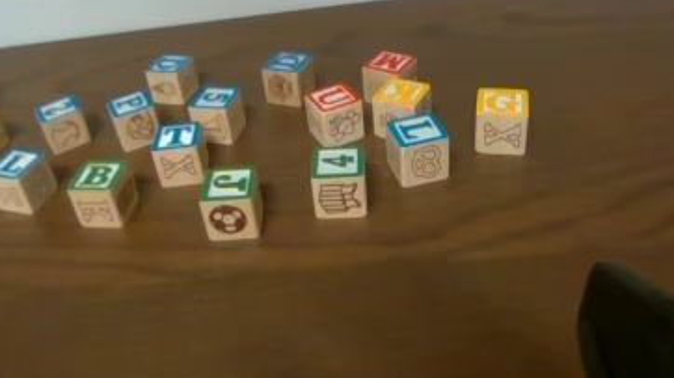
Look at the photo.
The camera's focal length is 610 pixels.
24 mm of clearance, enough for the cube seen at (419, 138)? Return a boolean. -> false
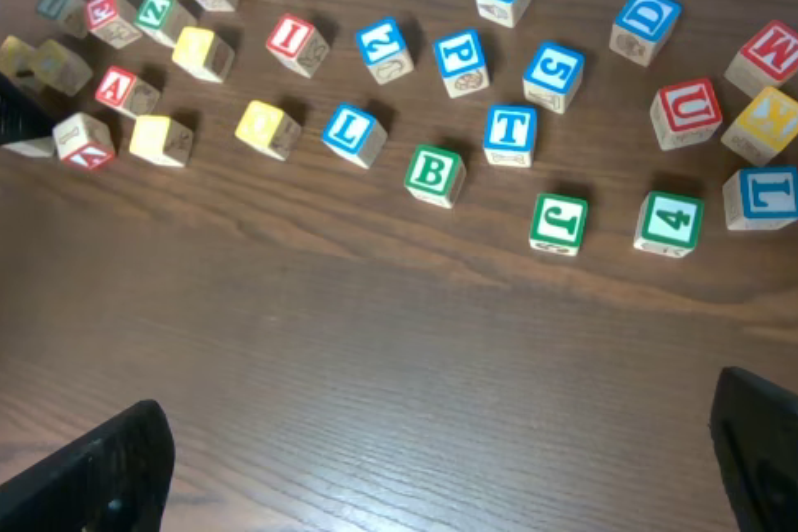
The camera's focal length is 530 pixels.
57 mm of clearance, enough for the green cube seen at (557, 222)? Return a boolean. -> true
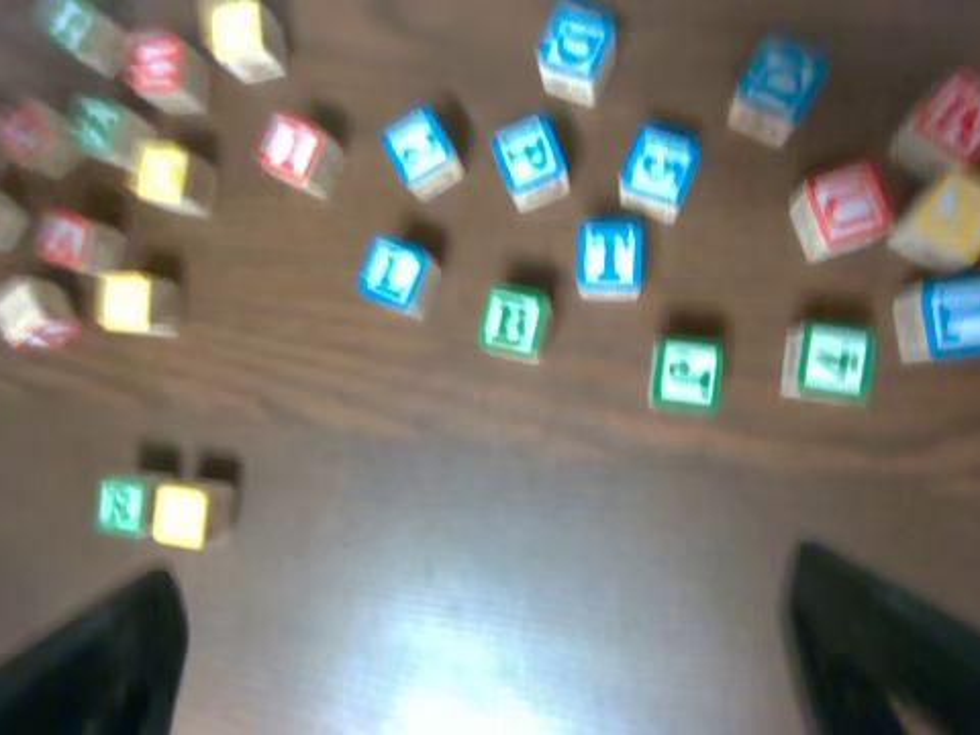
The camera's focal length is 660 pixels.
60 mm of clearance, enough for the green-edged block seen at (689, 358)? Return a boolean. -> true
